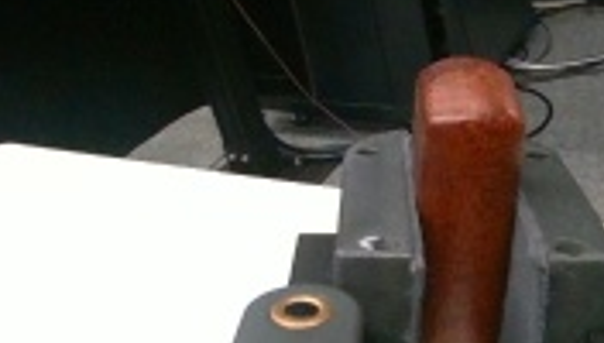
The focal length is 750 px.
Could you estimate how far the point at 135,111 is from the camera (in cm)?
159.6

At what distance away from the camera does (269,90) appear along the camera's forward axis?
172.0cm

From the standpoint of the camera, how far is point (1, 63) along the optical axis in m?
1.33

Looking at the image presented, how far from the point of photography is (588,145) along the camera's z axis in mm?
1597

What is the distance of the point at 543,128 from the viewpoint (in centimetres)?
170.1

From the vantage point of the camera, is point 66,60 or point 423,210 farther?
point 66,60

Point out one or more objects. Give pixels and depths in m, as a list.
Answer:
- red-brown wooden handle (468, 190): 0.083 m

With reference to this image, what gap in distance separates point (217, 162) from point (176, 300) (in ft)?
4.29

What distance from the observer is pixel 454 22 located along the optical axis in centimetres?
154.5

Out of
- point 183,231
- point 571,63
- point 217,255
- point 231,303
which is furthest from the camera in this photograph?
point 571,63

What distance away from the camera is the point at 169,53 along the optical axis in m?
1.65

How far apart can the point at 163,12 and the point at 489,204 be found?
159.6cm

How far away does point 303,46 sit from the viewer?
5.319ft

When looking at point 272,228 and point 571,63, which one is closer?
point 272,228

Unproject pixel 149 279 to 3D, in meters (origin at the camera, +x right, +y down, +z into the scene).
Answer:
(-0.081, 0.058, 0.413)

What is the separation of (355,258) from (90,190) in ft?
1.62

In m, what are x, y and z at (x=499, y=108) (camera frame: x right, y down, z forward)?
(0.022, -0.007, 0.081)

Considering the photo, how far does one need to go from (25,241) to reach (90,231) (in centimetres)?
4.3
